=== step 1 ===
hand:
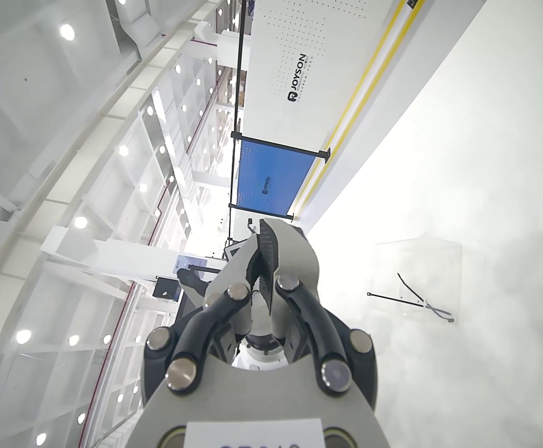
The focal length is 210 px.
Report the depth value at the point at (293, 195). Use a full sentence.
The distance between the lens and the point at (293, 195) is 2.76 m.

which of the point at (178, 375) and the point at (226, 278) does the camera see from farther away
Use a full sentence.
Ranking the point at (178, 375) and the point at (226, 278) by depth, the farther comes out as the point at (226, 278).

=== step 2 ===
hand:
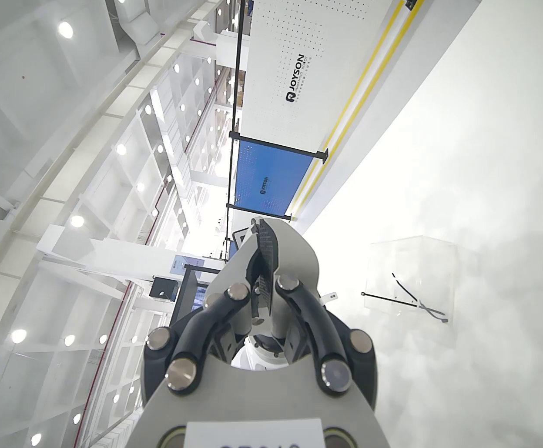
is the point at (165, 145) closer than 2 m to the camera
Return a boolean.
false

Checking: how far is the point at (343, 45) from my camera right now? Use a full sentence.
The distance from the camera to the point at (343, 45) is 1.39 m.

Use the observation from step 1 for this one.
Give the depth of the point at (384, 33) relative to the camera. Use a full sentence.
The distance from the camera to the point at (384, 33) comes out to 1.30 m.

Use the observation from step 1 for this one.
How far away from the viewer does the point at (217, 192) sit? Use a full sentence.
The range from the camera to the point at (217, 192) is 5.18 m.

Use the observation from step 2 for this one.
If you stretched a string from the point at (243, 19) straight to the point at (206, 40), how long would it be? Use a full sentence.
The estimated distance from the point at (206, 40) to the point at (243, 19) is 3.31 m.

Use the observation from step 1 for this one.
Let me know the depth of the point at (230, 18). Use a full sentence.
The range from the camera to the point at (230, 18) is 4.75 m.

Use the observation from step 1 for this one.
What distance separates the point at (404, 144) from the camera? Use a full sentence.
By my estimate, the point at (404, 144) is 0.33 m from the camera.

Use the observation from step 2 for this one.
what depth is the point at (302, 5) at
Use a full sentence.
The estimated depth of the point at (302, 5) from the camera is 1.22 m.

